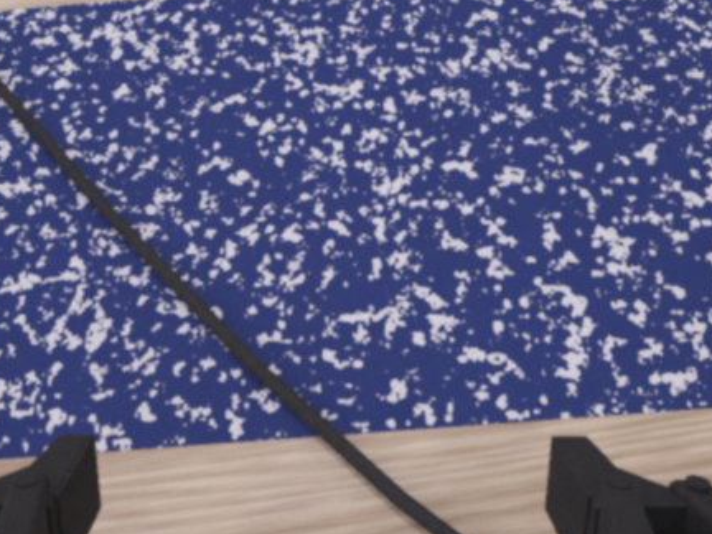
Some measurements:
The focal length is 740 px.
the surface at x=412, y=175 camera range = 303 millimetres
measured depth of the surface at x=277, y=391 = 255 millimetres
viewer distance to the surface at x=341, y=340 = 269 millimetres
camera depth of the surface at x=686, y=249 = 284 millimetres
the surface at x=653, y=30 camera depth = 337 millimetres
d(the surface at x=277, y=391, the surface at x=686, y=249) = 161 millimetres
